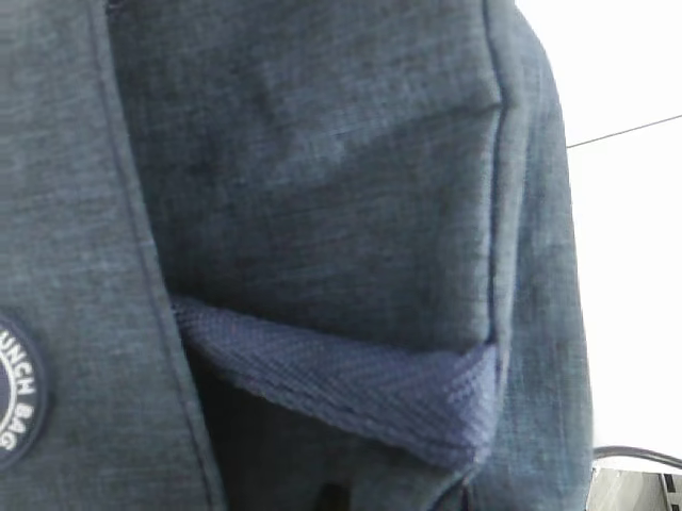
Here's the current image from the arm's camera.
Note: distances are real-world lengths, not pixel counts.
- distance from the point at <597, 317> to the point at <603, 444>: 0.16 meters.
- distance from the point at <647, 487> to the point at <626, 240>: 2.69 meters.
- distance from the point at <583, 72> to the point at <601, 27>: 0.05 meters.
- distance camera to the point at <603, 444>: 0.66 meters.
